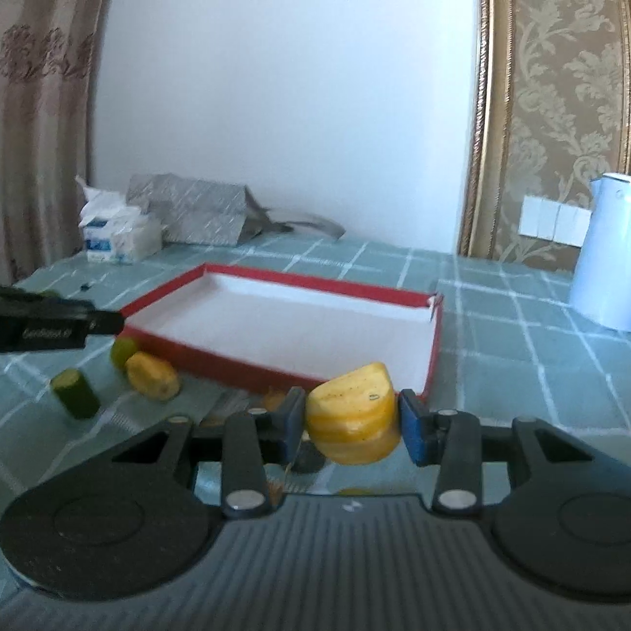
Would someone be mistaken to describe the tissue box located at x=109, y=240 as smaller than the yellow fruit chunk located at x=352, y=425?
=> yes
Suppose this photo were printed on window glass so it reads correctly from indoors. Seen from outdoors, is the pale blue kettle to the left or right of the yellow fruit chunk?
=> left
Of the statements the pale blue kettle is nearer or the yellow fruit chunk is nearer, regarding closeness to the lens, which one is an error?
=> the pale blue kettle is nearer
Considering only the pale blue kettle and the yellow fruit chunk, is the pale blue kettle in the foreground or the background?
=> the background
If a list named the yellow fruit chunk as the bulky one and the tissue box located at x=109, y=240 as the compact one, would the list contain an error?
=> yes
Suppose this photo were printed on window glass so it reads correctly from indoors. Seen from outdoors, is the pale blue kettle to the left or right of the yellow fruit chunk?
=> left
